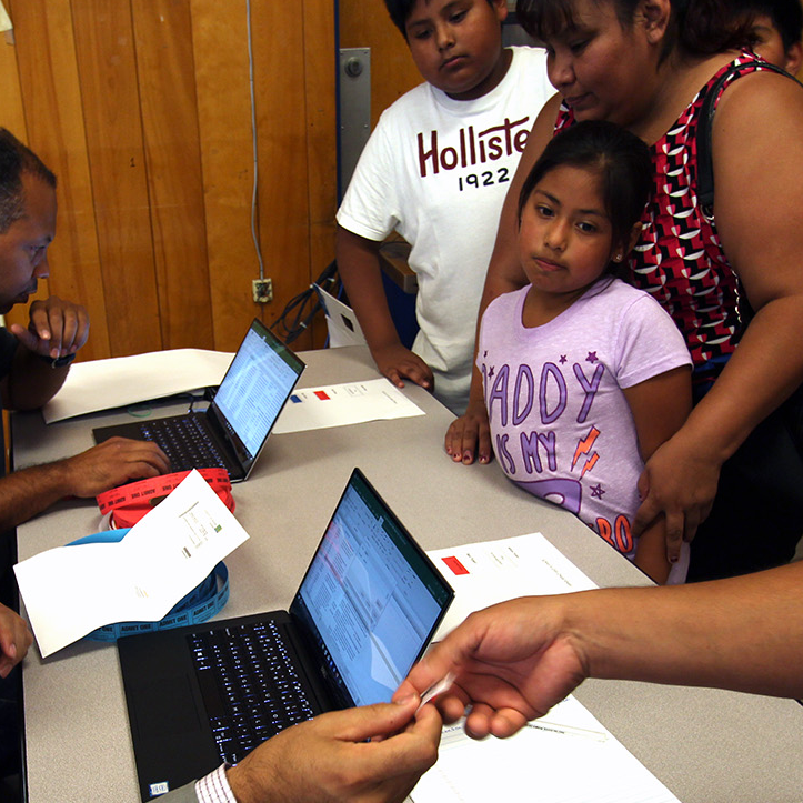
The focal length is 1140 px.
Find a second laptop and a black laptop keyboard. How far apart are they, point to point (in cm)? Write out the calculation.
Second laptop: at (227, 411), depth: about 158.2 cm
Black laptop keyboard: at (247, 685), depth: about 100.8 cm
Offset across the image: about 31.4 cm
Depth offset = 158.2 - 100.8 = 57.4 cm
Straight-line distance = sqrt(offset across the image^2 + depth offset^2) = sqrt(31.4^2 + 57.4^2) = 65.4 cm
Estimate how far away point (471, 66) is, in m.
1.627
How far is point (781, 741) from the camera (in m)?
0.931
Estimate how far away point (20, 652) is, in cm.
108.3
